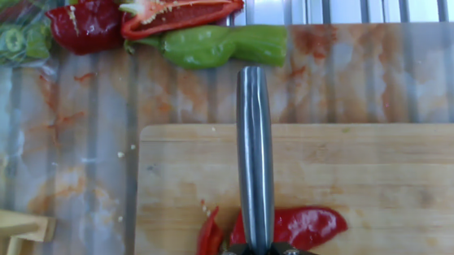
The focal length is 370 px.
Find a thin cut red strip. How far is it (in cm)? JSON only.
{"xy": [208, 238], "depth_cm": 32.7}
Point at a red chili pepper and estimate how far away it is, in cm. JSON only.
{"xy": [305, 226], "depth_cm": 32.5}
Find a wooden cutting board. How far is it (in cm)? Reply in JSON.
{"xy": [407, 187], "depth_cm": 34.3}
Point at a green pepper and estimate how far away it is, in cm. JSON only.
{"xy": [220, 45], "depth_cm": 35.2}
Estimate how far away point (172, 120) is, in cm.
37.2
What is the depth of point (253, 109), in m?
0.156
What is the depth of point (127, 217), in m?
0.360
